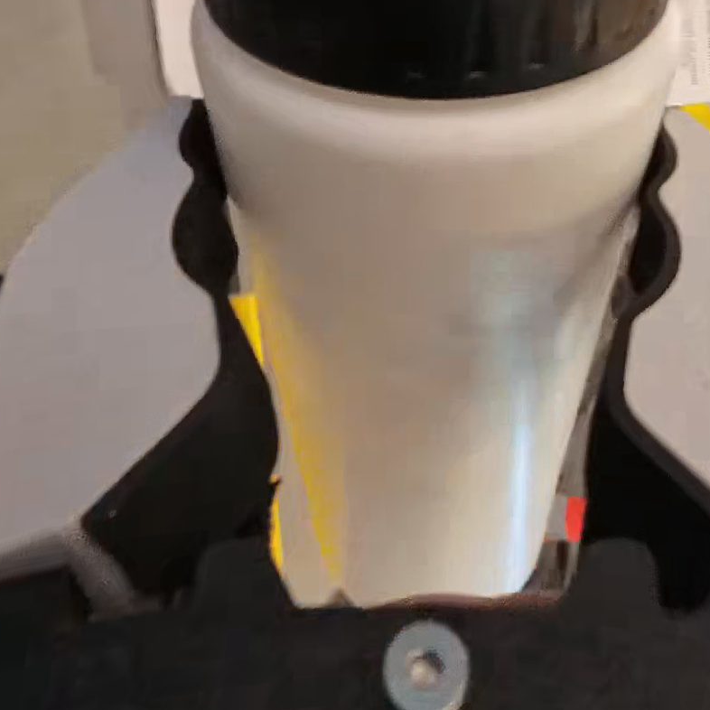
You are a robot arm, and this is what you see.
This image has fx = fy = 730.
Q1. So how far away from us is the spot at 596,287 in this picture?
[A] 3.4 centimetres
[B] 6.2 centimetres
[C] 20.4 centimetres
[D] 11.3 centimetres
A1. D

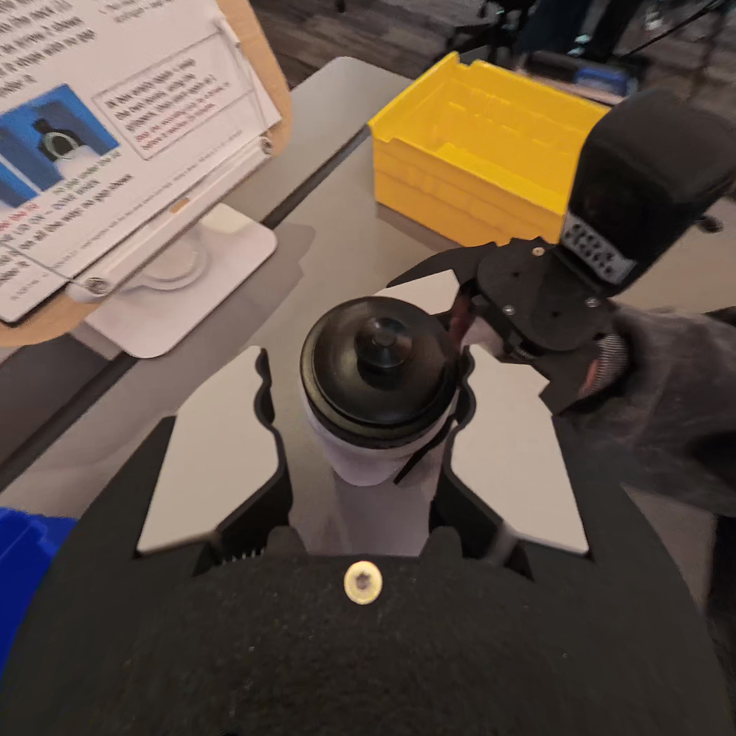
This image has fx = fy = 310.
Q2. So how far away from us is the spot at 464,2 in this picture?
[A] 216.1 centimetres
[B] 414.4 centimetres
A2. A

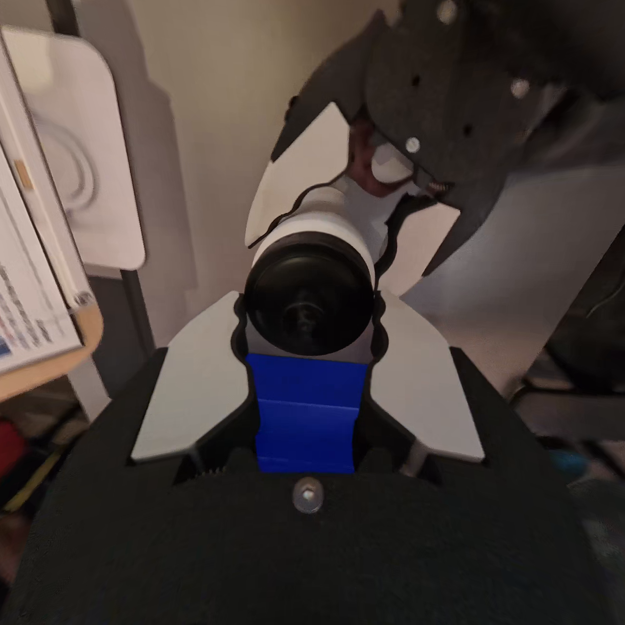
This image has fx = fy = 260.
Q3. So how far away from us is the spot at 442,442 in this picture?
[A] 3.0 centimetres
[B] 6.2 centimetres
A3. B

